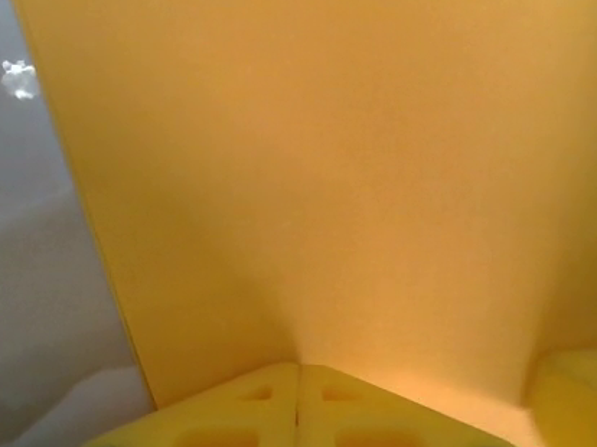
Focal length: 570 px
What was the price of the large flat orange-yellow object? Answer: The photo cannot show its price.
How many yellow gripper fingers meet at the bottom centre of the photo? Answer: Two fingers.
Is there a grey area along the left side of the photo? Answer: Yes, there is.
What lateral and vertical jog brings the TCP onto the line toward the spot at (332, 94)? A rough figure will do. Answer in a sentence. Answer: To center the spot at (332, 94) on the tool axis, the gripper moves 0 cm right and 5 cm up.
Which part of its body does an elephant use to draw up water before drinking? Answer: Its trunk.
By how much should the gripper move forward to bring its tips level with the spot at (332, 94)? A rough figure will do. Answer in a sentence. Answer: Ignoring sideways offset, the spot at (332, 94) is ahead of the fingertips along the approach axis by 1 cm.
